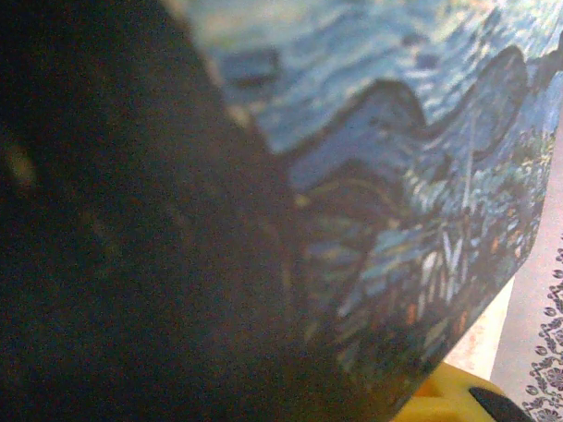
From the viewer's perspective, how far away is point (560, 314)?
54.6cm

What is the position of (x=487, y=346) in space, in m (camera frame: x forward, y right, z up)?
(0.462, 0.261, -0.172)

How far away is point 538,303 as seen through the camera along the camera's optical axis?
56.4 centimetres

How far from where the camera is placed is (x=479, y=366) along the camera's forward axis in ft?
1.470

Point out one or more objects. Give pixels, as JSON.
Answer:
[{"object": "blue tin", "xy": [398, 173]}]

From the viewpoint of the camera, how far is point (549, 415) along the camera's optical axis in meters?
0.523

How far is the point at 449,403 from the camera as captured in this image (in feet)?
0.202

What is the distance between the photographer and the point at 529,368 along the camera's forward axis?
1.802 feet

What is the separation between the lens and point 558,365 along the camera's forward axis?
0.531 metres

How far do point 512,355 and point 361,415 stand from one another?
647 millimetres

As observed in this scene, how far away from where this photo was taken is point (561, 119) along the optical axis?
2.012 ft

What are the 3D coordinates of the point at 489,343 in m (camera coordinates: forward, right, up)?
(0.468, 0.267, -0.171)

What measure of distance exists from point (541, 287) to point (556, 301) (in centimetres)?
2.7
